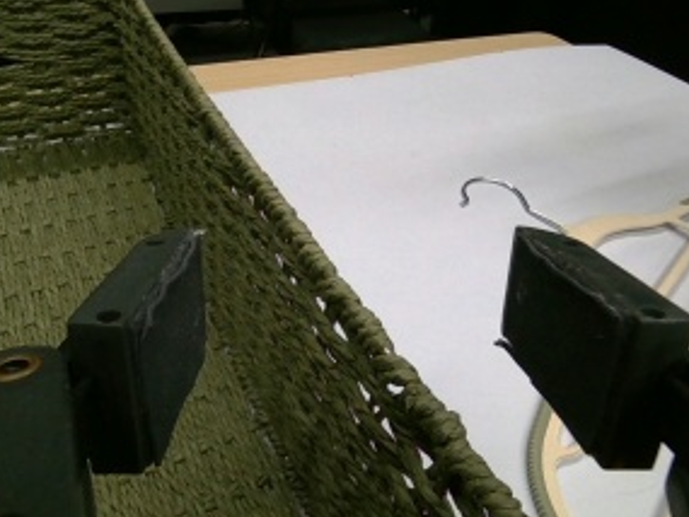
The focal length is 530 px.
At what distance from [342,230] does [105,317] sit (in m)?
0.278

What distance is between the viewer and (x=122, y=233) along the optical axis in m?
0.312

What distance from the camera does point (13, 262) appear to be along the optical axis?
0.927ft

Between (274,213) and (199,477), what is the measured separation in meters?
0.120

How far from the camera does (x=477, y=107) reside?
0.511 metres

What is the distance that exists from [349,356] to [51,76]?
1.008 ft

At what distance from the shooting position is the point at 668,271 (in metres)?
0.369

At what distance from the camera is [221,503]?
0.206 metres

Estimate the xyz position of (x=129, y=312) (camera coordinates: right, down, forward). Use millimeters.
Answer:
(-31, 8, 73)

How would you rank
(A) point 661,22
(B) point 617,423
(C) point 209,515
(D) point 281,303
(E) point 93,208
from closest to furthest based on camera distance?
(B) point 617,423
(D) point 281,303
(C) point 209,515
(E) point 93,208
(A) point 661,22

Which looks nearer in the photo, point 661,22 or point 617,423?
point 617,423

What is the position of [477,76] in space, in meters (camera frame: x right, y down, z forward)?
(0.141, -0.194, 0.566)

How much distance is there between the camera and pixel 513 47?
675mm

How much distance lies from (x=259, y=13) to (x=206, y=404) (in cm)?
117.4

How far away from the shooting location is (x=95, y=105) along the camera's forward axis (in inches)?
14.19

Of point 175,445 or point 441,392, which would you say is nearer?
point 175,445

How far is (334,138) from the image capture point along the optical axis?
0.432 m

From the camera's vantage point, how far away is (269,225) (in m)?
0.174

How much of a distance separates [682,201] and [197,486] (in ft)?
1.408

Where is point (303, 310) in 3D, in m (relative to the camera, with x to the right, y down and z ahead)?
(-0.013, 0.016, 0.165)

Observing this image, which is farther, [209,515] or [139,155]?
[139,155]

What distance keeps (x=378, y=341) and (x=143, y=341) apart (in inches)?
2.75

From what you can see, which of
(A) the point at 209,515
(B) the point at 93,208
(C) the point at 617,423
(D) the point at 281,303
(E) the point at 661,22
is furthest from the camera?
(E) the point at 661,22
